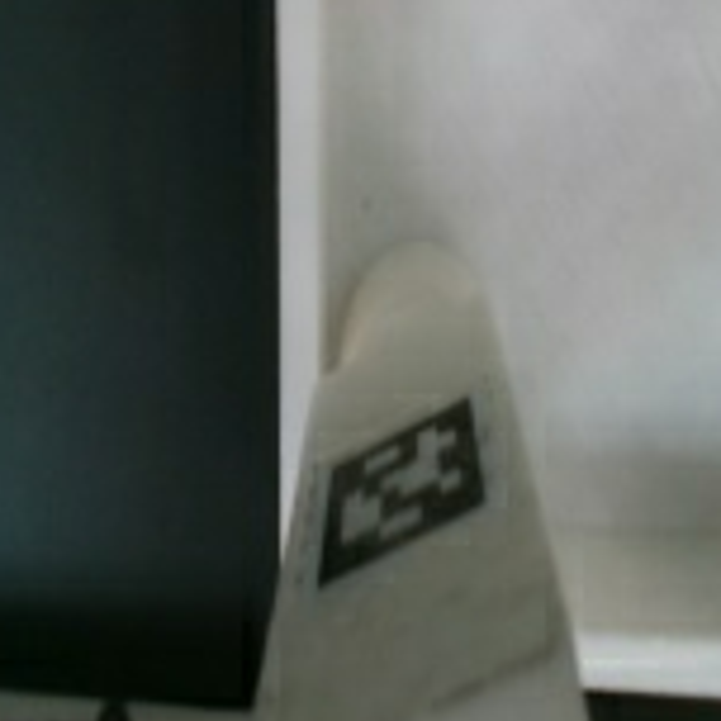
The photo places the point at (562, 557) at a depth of 16 cm.
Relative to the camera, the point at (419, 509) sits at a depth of 9 cm.
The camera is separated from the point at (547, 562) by 8 cm.
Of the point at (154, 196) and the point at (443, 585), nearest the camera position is the point at (443, 585).
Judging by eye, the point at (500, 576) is 8 cm from the camera.
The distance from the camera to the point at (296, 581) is 9 cm.
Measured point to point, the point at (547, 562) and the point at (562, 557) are 9 cm apart.
